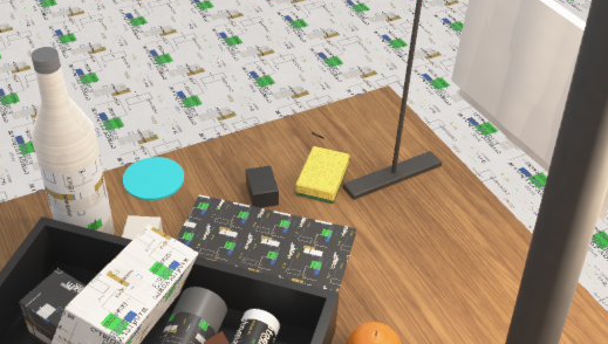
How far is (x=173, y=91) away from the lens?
245.3 centimetres

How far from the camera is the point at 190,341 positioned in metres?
0.912

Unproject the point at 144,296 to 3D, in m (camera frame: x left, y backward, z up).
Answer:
(0.172, -0.854, -0.135)

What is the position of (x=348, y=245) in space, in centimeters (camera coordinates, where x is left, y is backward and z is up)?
(-6.1, -109.4, -10.1)

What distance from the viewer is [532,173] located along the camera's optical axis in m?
2.231

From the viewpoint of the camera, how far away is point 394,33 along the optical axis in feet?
8.948

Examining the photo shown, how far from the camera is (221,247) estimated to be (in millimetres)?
1084

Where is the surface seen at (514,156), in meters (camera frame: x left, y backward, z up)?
(-0.600, -2.283, 0.045)

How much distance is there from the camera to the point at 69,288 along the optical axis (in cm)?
94.6

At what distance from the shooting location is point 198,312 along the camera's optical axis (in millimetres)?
940

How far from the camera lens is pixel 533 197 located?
85.14 inches

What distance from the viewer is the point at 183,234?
3.604ft
